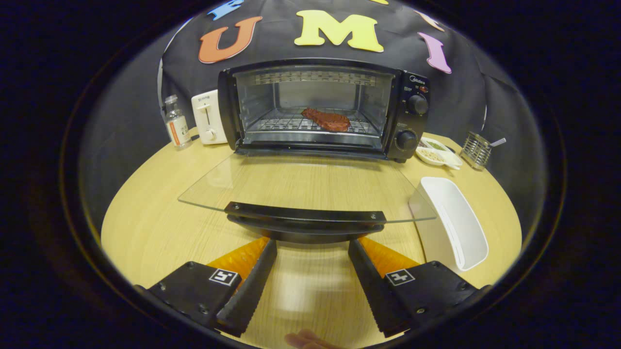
The z-distance from the camera to the point at (233, 114) is 21.6 cm.
The distance from the camera to the point at (231, 172) minus the distance to the point at (292, 291) comes out to 13.3 cm.
Measured point to point, the point at (292, 291) and the point at (381, 207) are 15.4 cm apart.
In this image, the point at (278, 126) is behind the point at (233, 265) by roughly 20.8 cm.
The distance from the camera to the point at (276, 116) is 34.6 cm.
From the lens, the point at (381, 207) is about 18.7 cm away.
The Euclidean distance from the point at (233, 265) to the point at (278, 126) measures 27.9 cm.
